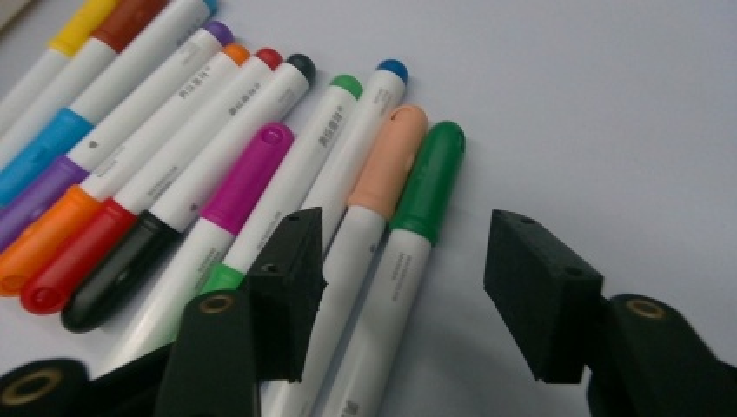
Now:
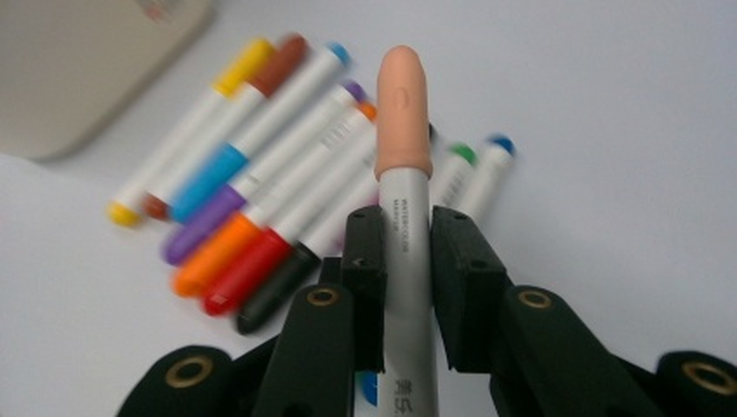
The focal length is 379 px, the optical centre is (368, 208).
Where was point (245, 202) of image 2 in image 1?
[86, 173]
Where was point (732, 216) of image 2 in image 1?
[657, 119]
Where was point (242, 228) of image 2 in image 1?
[78, 204]
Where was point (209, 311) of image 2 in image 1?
[33, 307]
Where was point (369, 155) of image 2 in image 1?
[234, 102]
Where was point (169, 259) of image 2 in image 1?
out of view
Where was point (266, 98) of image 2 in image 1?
[116, 52]
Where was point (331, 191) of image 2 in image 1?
[187, 148]
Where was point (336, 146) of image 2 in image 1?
[194, 95]
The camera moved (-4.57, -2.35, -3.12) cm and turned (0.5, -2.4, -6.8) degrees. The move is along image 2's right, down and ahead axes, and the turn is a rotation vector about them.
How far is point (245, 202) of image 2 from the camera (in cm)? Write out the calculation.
Same point in image 1: (86, 173)
Lens distortion: small
Corrected for the turn = (86, 173) rotated by (-0.5, 2.4, 6.8) degrees = (116, 146)
Shift in x = 116 - 245 = -129 px
Pixels from centre = 116 - 368 = -252 px
Depth = (focal length × move right - pixels from centre × move ahead) / shift = (379 × (-4.57) - (-252) × (-3.12)) / (-129) = (-1732.03 - 786.24) / (-129) = -2518.27 / (-129) = 19.5 cm
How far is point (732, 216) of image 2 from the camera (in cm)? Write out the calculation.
Same point in image 1: (657, 119)
Lens distortion: small
Corrected for the turn = (657, 119) rotated by (-0.5, 2.4, 6.8) degrees = (691, 156)
Shift in y = 156 - 216 = -60 px
Pixels from centre = 156 - 208 = -52 px
Depth = (focal length × move down - pixels from centre × move ahead) / shift = (379 × (-2.35) - (-52) × (-3.12)) / (-60) = (-890.65 - 162.24) / (-60) = -1052.89 / (-60) = 17.5 cm
